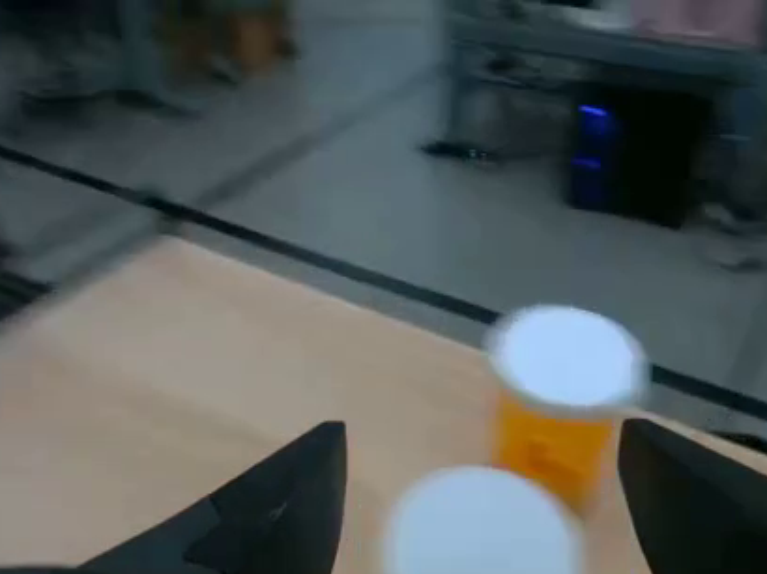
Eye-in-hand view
the white cap at pixel (x=481, y=539) forward distance from tips along the gripper's pointing direction - 1.5 cm
Cam view up-or-down from the gripper's centerline for the white cap at pixel (x=481, y=539) - Down
